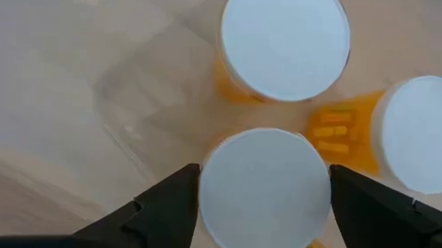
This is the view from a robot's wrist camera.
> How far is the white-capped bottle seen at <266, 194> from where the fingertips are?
It measures 1.3 centimeters.
